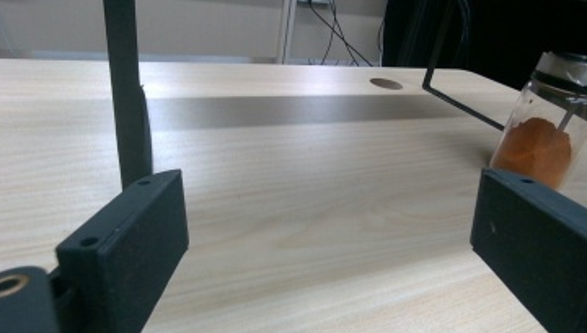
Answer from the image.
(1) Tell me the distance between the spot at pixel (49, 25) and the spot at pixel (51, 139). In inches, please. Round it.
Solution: 50 inches
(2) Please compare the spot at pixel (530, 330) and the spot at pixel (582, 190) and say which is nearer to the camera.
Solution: the spot at pixel (530, 330)
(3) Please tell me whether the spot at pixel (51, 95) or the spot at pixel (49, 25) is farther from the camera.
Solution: the spot at pixel (49, 25)
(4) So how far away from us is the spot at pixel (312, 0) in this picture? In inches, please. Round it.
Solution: 62 inches
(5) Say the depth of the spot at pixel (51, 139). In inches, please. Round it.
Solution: 12 inches
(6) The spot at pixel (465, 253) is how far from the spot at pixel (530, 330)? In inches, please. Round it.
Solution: 2 inches
